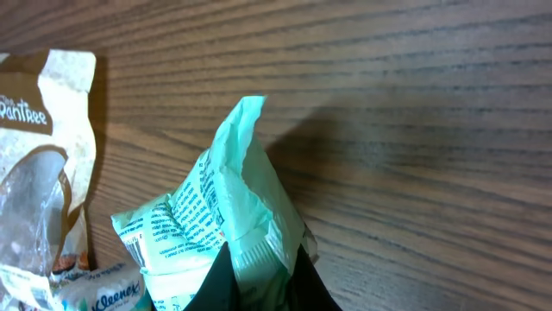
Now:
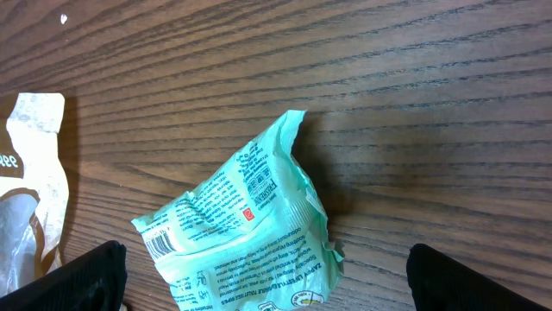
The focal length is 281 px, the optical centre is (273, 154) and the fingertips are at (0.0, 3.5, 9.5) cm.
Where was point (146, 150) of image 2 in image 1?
[175, 116]
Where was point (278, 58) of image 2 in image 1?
[321, 30]
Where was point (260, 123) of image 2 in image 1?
[295, 95]
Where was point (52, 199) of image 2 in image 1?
[80, 157]
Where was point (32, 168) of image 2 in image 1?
[61, 125]
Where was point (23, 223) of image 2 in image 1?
[52, 178]
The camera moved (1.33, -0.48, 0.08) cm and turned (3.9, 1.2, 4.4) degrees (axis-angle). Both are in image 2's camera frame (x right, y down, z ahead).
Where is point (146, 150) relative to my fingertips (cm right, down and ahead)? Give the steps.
In image 1: (175, 116)
Lens distortion: small
With the camera's turn undone = (175, 116) rotated by (-3.9, -1.2, -4.4) degrees = (167, 143)
Shift in x = 167 - 146 = 21 px
Pixels from centre = 167 - 273 = -106 px
Depth = (focal length × move right - pixels from centre × move ahead) / shift = (281 × 1.33 - (-106) × 0.08) / 21 = (373.73 - (-8.48)) / 21 = 382.21 / 21 = 18.2 cm
Right of the camera = (x - centre x) × depth / focal length = (146 - 273) × 18.2 / 281 = -8.2 cm
Down from the camera = (y - centre y) × depth / focal length = (150 - 154) × 18.2 / 281 = -0.3 cm
Offset = (right, down, depth) - fingertips = (-8.2, -0.3, 18.2) - (0.0, 3.5, 9.5) = (-8.2, -3.8, 8.7) cm
Between the fingers? no
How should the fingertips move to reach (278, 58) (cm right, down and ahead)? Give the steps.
In image 1: (321, 30)
Lens distortion: small
With the camera's turn undone = (321, 30) rotated by (-3.9, -1.2, -4.4) degrees = (305, 50)
Shift in x = 305 - 278 = 27 px
Pixels from centre = 305 - 273 = 32 px
Depth = (focal length × move right - pixels from centre × move ahead) / shift = (281 × 1.33 - 32 × 0.08) / 27 = (373.73 - 2.56) / 27 = 371.17 / 27 = 13.7 cm
Right of the camera = (x - centre x) × depth / focal length = (278 - 273) × 13.7 / 281 = 0.2 cm
Down from the camera = (y - centre y) × depth / focal length = (58 - 154) × 13.7 / 281 = -4.7 cm
Offset = (right, down, depth) - fingertips = (0.2, -4.7, 13.7) - (0.0, 3.5, 9.5) = (0.2, -8.2, 4.2) cm
Between the fingers? no
